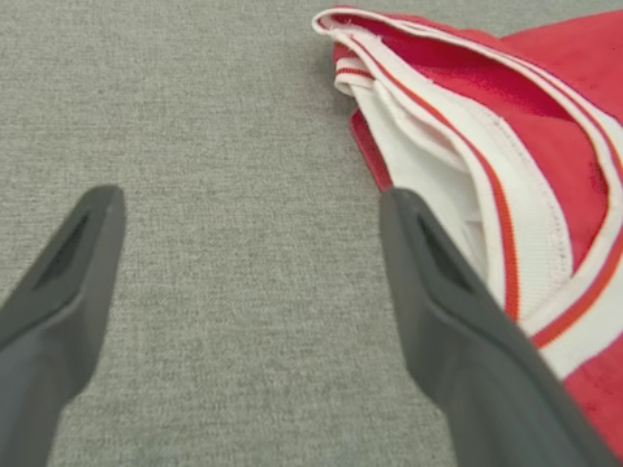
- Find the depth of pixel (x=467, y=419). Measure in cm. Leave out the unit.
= 7.9
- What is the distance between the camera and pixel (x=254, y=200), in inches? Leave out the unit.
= 8.1
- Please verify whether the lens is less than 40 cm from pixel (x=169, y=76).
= yes
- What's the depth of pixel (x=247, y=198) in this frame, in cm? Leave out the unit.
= 20.6
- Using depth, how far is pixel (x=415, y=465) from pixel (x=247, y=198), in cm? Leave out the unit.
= 9.2
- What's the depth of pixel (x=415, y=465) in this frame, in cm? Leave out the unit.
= 16.4
